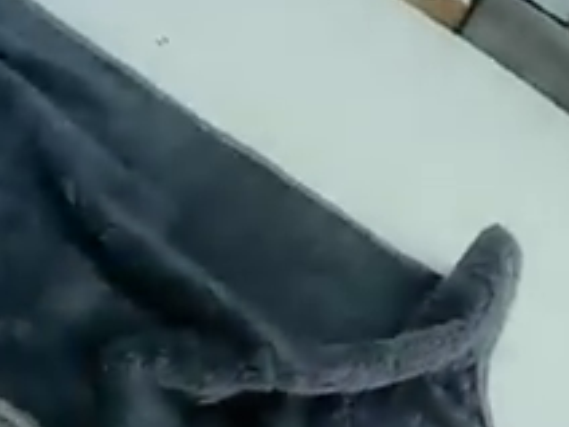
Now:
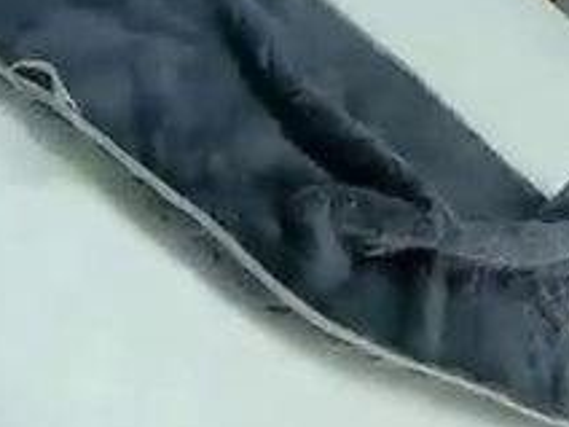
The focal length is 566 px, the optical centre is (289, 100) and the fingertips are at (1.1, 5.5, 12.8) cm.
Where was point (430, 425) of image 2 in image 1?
out of view
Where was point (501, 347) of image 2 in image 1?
out of view
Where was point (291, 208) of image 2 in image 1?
[101, 369]
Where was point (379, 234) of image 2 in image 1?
[203, 387]
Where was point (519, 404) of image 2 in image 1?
out of view
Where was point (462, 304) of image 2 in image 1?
out of view
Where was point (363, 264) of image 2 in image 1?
[196, 416]
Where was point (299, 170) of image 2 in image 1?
[116, 317]
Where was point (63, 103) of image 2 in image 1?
out of view
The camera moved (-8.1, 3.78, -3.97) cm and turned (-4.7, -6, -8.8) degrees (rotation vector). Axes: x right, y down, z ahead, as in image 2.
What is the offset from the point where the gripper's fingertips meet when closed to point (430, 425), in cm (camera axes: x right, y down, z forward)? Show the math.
Same point in image 1: out of view, so can't triangulate
Depth by eye ≈ 25.0 cm
Right of the camera ≈ 7.3 cm
Down from the camera ≈ 16.7 cm
Offset = (right, down, depth) - fingertips = (7.3, 16.7, 25.0) - (1.1, 5.5, 12.8) = (6.2, 11.2, 12.2) cm
Would the fingertips close on that exact spot? no
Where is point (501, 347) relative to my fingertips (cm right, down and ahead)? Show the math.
Same point in image 1: out of view, so can't triangulate
Depth by eye ≈ 30.0 cm
Right of the camera ≈ 12.7 cm
Down from the camera ≈ 14.8 cm
Offset = (right, down, depth) - fingertips = (12.7, 14.8, 30.0) - (1.1, 5.5, 12.8) = (11.6, 9.3, 17.2) cm
Would the fingertips close on that exact spot? no
